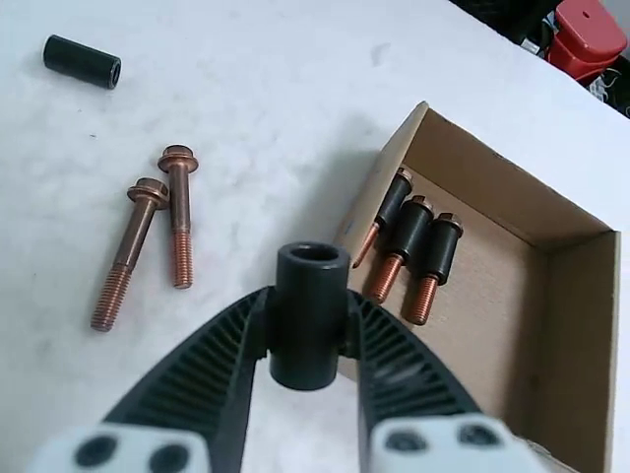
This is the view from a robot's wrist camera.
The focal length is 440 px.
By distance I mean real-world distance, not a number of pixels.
The direct distance between the spot at pixel <600, 387> and the spot at pixel <332, 78> works out to 24.9 cm.
The direct distance between the spot at pixel <403, 289> and the spot at pixel <306, 225> works out to 6.7 cm.
The direct distance between the spot at pixel <489, 348> and the spot at pixel <242, 125> works out to 19.9 cm.
The additional distance from the camera to the spot at pixel <600, 387>, beyond the spot at pixel <405, 381>, is 13.6 cm.
From the lens, the spot at pixel <332, 78> is about 31.5 cm away.
